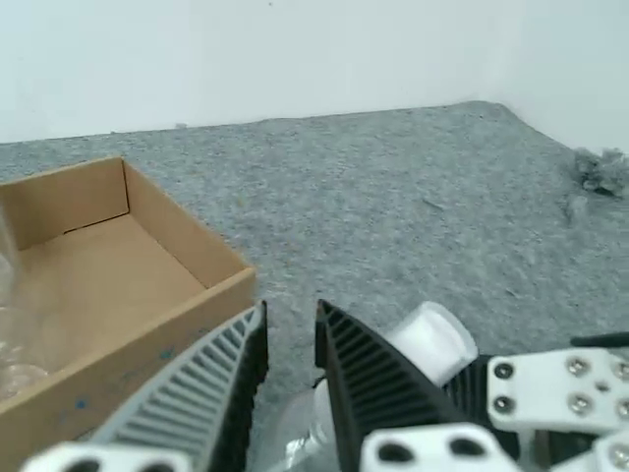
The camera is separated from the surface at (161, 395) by 9 cm.
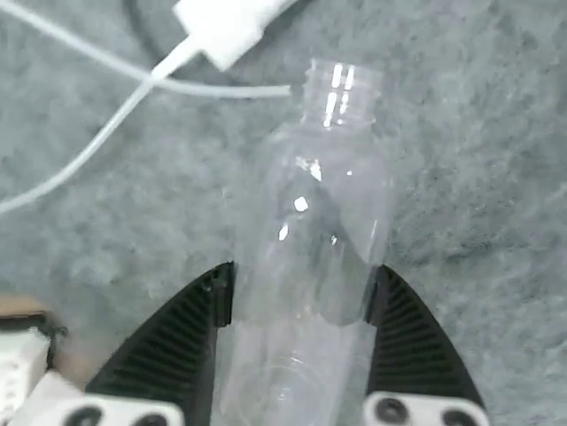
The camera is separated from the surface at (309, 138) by 14 cm.
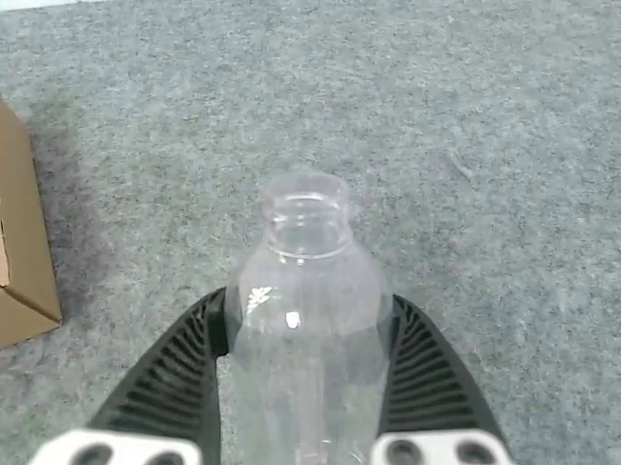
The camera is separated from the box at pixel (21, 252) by 21 cm.
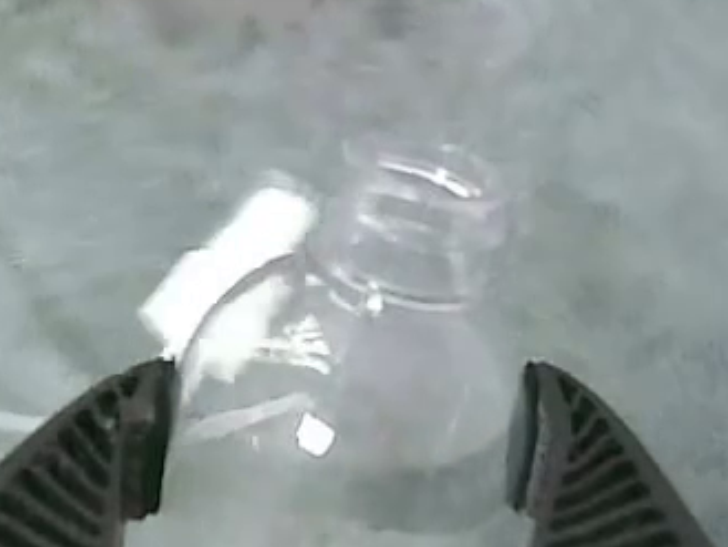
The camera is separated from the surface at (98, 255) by 22 cm.
